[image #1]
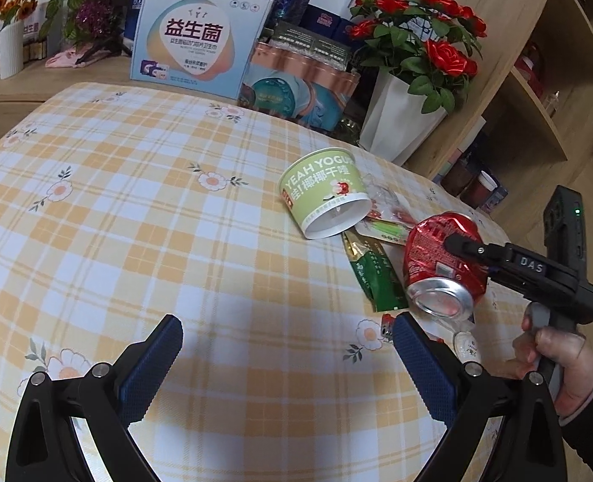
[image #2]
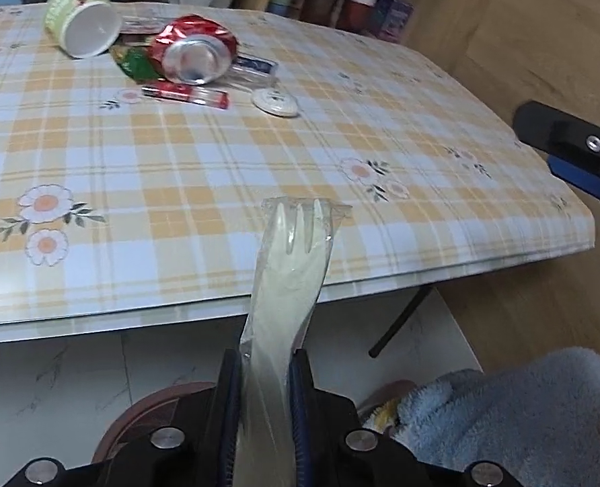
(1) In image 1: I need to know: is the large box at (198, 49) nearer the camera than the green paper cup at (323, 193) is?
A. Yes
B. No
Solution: B.
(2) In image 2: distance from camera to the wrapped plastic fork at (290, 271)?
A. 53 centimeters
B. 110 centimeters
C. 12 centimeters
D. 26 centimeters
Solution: C.
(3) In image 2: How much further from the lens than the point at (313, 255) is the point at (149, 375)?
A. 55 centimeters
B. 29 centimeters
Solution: A.
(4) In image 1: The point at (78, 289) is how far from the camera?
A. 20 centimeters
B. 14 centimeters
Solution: B.
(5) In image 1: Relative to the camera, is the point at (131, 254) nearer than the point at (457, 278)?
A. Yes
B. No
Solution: A.
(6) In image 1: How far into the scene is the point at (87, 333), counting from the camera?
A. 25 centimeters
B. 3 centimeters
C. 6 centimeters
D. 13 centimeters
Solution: D.
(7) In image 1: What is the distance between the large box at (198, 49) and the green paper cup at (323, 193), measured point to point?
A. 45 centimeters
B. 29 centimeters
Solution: A.
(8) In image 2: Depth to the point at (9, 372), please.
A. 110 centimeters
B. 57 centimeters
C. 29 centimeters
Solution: B.
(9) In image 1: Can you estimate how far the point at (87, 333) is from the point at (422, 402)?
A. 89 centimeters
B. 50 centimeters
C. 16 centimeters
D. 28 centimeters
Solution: D.
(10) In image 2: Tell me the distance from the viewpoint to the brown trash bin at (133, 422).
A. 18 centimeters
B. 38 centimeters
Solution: B.
